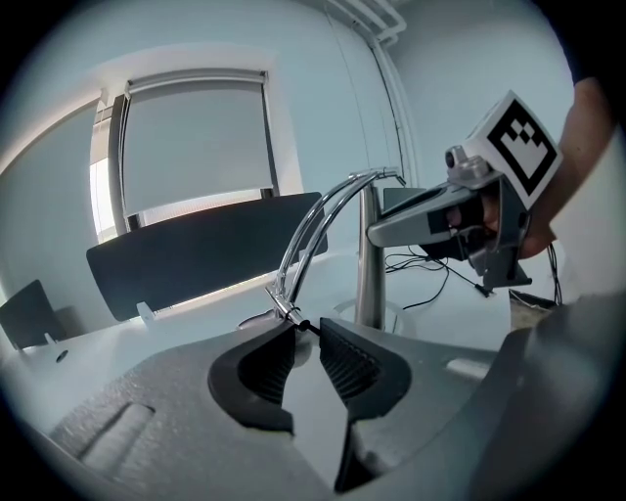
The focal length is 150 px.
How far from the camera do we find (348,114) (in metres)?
0.669

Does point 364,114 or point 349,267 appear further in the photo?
point 364,114

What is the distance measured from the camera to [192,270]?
352 mm

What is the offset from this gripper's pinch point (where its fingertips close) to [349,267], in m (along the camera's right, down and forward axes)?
(0.122, 0.012, 0.383)

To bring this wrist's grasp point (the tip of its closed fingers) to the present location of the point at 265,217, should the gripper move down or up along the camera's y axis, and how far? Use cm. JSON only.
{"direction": "up", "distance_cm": 15.0}

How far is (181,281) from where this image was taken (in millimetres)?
338

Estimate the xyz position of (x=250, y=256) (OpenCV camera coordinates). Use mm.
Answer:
(-190, 26, 441)

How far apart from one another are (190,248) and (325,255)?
1.597 feet

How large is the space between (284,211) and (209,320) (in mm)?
384

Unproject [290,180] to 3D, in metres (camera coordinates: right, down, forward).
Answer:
(-0.099, -0.311, 0.634)

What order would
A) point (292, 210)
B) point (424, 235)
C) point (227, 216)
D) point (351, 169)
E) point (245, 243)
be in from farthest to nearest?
point (351, 169), point (292, 210), point (245, 243), point (227, 216), point (424, 235)

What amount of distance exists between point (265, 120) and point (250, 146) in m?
0.182

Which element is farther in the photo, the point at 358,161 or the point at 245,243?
the point at 358,161

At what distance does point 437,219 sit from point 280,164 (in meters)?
0.739

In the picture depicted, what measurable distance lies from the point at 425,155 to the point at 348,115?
0.968m

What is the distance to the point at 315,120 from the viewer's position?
0.561m

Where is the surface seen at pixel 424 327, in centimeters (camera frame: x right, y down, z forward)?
(19.8, 13.8, 20.2)

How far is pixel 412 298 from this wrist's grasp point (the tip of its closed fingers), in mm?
277

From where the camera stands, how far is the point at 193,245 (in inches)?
13.57

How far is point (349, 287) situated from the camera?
385 millimetres

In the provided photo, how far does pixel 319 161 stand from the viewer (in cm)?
60.9

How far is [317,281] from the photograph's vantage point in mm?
437

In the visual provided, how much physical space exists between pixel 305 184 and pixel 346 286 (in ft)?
1.407

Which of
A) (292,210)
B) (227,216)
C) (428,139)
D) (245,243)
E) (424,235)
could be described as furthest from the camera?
(428,139)

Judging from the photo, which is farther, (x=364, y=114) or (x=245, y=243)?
(x=364, y=114)

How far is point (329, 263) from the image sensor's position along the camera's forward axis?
21.51 inches

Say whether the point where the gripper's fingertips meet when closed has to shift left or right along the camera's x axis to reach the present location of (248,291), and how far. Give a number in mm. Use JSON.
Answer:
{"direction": "left", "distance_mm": 204}
